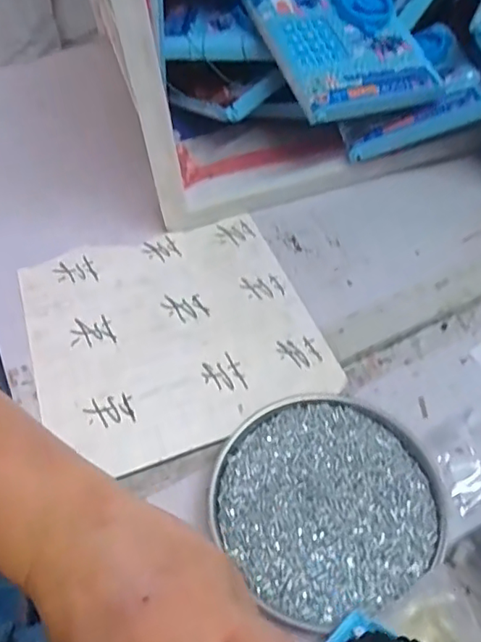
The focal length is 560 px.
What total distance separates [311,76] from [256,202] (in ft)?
0.393

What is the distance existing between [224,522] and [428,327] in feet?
0.709

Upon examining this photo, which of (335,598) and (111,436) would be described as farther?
(111,436)

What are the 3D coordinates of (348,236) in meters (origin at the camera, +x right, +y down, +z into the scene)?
(0.096, -0.076, 0.500)

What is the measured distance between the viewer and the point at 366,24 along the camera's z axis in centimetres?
48.1

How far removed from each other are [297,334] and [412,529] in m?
0.162

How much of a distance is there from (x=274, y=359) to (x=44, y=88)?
0.481m

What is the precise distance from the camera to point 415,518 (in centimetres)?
33.2

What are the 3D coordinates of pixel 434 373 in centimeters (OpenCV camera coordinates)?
(14.3, 3.8, 41.5)

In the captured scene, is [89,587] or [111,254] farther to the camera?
[111,254]

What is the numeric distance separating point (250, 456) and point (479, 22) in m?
0.406

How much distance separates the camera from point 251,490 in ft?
1.133

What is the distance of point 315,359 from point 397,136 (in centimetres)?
23.3

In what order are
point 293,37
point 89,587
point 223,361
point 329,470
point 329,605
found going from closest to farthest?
point 89,587
point 329,605
point 329,470
point 223,361
point 293,37

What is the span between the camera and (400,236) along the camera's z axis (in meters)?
0.495

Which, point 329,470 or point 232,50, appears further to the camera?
point 232,50

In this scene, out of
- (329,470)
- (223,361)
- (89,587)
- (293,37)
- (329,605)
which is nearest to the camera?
(89,587)

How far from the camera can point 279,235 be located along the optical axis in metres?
0.504

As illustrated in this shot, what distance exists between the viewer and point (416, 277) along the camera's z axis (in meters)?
0.466

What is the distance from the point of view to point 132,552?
23.8 cm

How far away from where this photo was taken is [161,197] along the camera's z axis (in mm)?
502

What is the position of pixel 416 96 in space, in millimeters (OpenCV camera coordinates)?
(150, -192, 474)

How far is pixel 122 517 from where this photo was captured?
0.256m
